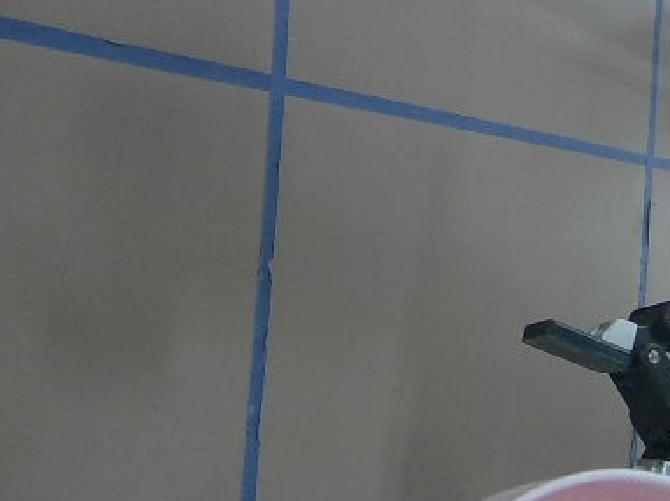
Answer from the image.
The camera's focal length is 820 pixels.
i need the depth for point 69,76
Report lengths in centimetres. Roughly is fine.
39 cm or so.

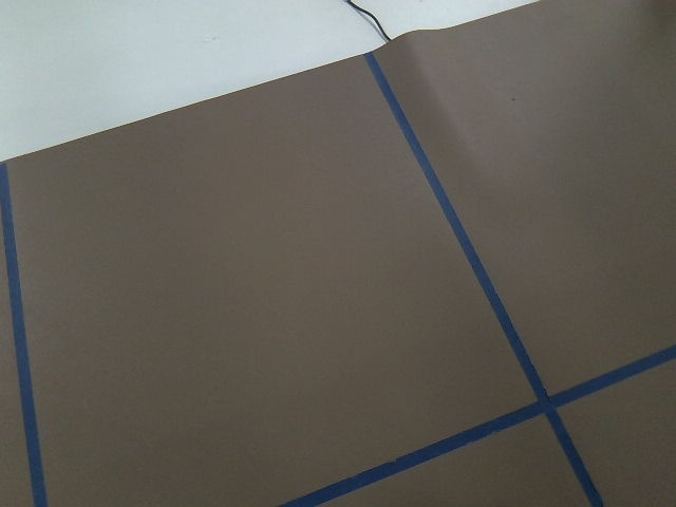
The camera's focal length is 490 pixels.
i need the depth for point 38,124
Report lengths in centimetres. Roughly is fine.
64 cm or so.

